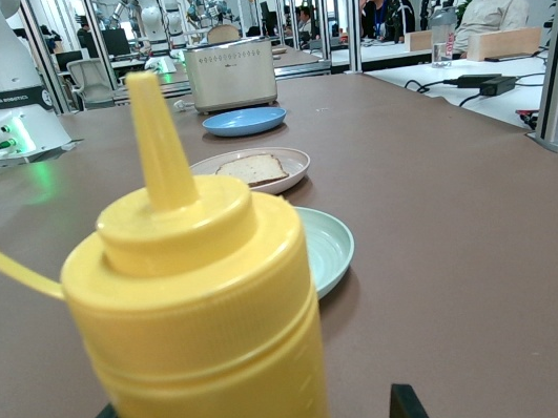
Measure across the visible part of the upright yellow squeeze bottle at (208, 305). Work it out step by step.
Actual span ≈ 5.7 cm
Endpoints: (105, 389), (303, 230)
Span in pixels = √((303 − 105)² + (389 − 230)²) = 254 px
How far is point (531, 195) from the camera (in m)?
0.47
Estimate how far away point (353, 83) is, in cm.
138.9
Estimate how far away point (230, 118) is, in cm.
100.7
